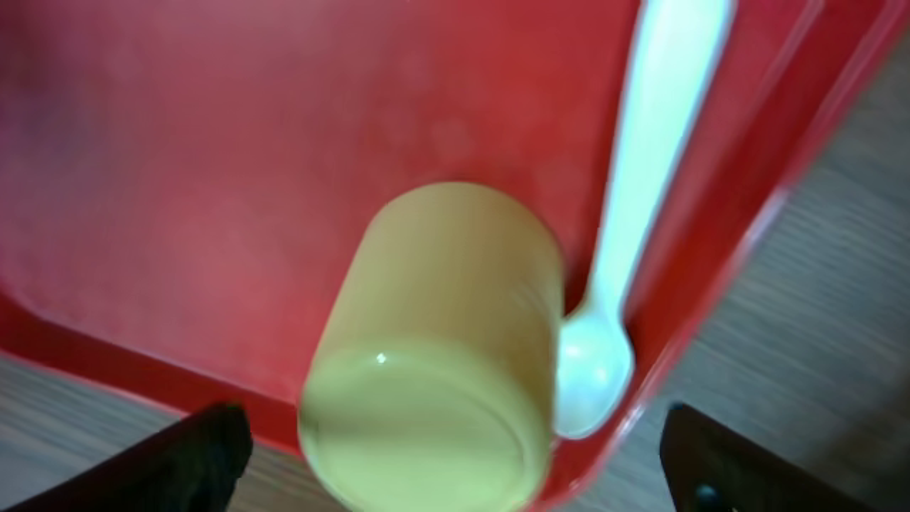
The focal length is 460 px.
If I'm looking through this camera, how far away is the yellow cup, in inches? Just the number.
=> 4.1
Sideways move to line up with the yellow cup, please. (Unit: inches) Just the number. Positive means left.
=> +0.2
